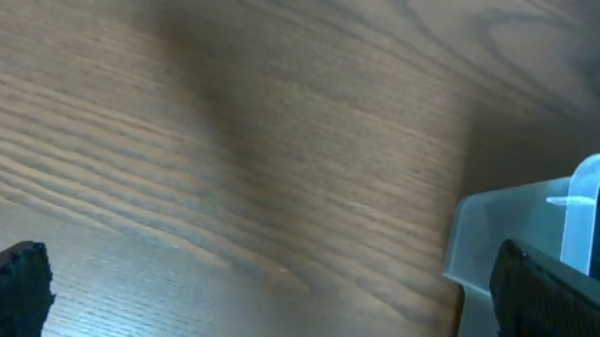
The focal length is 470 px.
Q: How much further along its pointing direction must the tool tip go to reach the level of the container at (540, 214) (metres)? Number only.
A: 0.141
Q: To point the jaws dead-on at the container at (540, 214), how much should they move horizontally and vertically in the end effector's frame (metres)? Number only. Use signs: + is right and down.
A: 0.161, 0.104
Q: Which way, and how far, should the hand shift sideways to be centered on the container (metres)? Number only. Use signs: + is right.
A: 0.161
